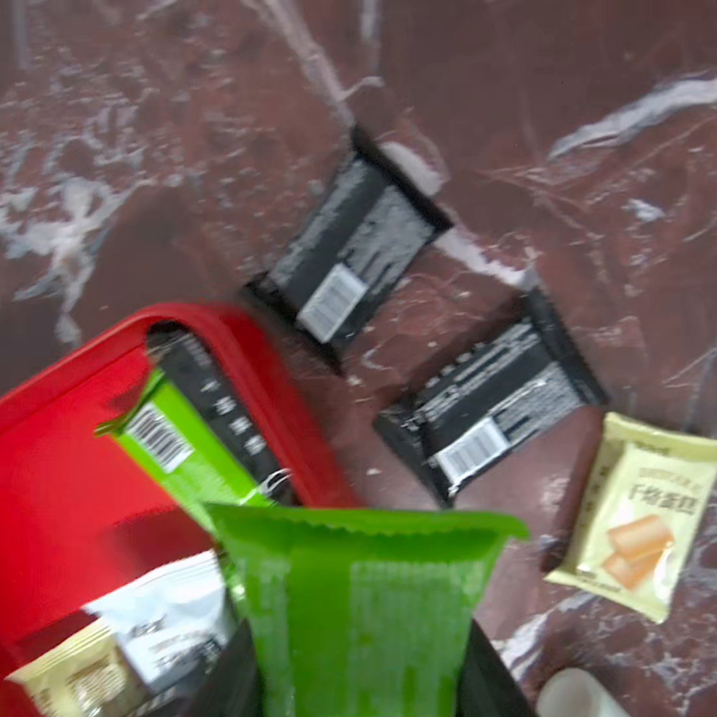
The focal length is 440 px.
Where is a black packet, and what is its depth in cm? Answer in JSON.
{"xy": [363, 236], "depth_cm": 17.4}
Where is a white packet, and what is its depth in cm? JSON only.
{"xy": [166, 615], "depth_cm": 18.5}
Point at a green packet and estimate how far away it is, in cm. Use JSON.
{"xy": [363, 585], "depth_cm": 7.3}
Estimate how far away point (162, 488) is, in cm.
20.1
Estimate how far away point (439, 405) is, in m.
0.184
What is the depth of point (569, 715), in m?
0.196
